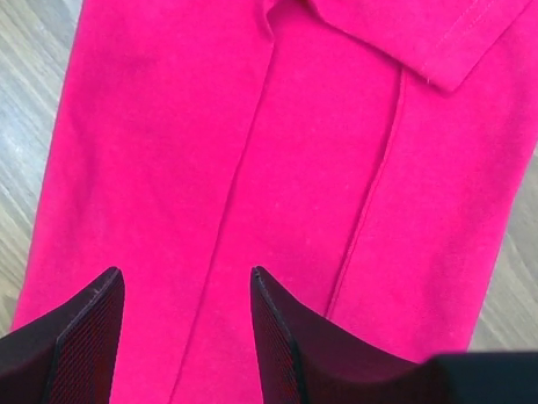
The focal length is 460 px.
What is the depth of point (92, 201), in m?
0.264
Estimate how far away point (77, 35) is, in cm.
25.3
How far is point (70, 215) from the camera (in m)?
0.267
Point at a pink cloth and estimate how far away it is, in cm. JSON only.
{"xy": [317, 109], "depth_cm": 25.0}
